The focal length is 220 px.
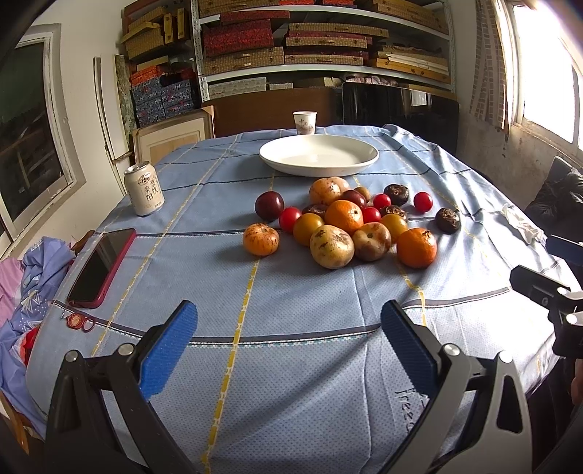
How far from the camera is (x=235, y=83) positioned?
1221mm

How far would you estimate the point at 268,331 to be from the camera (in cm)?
16.7

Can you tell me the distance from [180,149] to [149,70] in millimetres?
1224

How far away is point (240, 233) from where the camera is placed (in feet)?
0.955

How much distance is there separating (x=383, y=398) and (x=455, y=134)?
191.5 cm

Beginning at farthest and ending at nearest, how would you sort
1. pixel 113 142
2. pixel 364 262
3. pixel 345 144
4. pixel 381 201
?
pixel 113 142 → pixel 345 144 → pixel 381 201 → pixel 364 262

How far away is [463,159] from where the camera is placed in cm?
131.3

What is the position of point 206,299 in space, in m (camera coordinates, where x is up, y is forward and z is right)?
(-0.058, 0.204, -0.080)

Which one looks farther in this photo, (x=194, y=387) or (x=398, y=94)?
(x=398, y=94)

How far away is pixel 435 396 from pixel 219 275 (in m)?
0.224

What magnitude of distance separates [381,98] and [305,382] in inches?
62.10

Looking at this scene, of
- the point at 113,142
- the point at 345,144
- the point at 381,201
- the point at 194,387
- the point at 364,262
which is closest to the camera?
the point at 194,387

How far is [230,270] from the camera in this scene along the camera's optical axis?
0.237 meters

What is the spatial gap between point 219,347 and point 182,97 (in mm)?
1719

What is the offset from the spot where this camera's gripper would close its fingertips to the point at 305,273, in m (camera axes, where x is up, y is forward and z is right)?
(0.001, 0.094, 0.017)

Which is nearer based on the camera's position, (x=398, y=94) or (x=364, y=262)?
(x=364, y=262)

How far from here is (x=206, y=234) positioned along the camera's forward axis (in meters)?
0.296

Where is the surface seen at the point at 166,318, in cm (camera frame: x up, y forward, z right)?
(-7.6, 18.7, -12.0)

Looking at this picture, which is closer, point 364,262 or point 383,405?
point 383,405

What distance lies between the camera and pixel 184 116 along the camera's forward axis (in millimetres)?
1251

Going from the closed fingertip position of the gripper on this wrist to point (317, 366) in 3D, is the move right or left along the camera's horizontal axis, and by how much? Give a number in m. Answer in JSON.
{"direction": "right", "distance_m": 0.020}

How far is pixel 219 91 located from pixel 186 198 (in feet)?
4.265

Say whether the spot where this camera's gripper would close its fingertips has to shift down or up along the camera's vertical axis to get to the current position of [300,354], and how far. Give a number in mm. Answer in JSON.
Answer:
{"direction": "down", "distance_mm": 46}

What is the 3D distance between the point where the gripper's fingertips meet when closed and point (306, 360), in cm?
5.2

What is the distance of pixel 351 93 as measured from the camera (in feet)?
3.829

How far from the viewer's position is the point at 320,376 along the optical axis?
128 millimetres

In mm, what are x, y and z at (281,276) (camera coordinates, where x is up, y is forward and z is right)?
(-37, 224, -7)
